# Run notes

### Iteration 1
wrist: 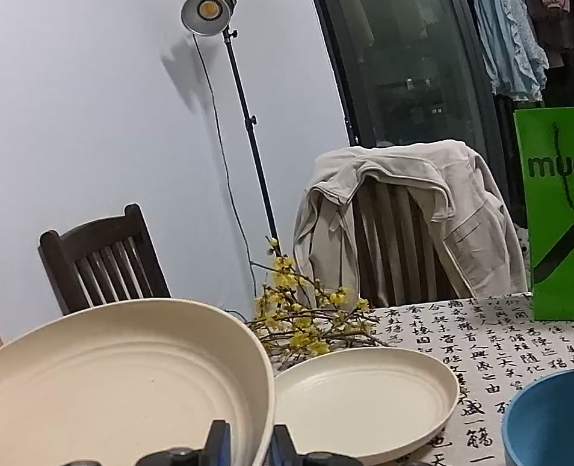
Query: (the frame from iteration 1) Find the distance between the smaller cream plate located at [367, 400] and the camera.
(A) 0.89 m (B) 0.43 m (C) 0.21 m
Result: B
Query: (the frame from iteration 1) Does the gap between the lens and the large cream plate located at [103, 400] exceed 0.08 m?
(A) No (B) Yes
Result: B

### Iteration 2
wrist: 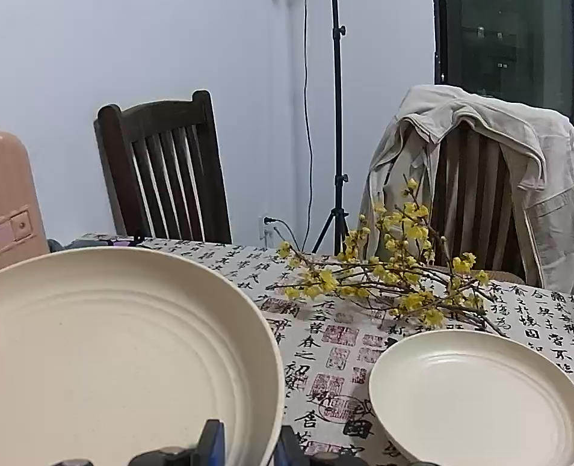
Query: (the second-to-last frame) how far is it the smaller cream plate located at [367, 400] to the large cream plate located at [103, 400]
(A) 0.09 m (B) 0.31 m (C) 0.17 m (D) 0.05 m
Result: B
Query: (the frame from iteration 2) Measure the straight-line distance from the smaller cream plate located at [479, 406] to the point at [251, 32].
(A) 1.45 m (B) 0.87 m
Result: A
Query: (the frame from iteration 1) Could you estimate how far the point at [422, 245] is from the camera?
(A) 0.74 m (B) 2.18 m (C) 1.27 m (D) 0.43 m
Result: C
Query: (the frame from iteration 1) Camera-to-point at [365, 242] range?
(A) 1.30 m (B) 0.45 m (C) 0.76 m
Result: A
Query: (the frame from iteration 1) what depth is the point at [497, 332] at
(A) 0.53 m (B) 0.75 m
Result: A
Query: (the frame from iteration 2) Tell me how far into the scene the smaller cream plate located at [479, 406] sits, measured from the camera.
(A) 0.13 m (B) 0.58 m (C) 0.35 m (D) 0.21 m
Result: C
